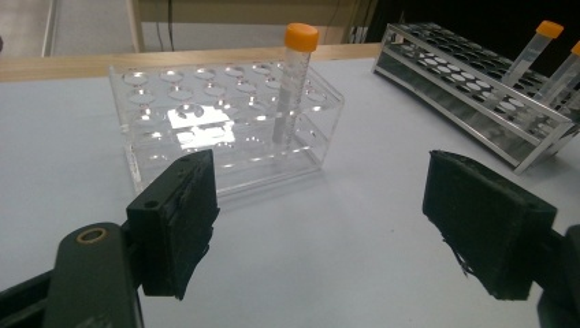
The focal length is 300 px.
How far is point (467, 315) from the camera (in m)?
0.193
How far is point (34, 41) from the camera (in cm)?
167.3
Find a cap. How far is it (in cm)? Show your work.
Pixel: (301, 37)
Edges: (285, 37), (318, 37)
Span in pixels = 318 - 285 = 33 px
Real span ≈ 2.0 cm
Depth = focal length · real span / span in pixels = 300 · 2.0 / 33 = 18.2 cm
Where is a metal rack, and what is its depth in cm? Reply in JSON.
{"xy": [430, 59], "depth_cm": 40.2}
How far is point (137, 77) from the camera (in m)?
0.204
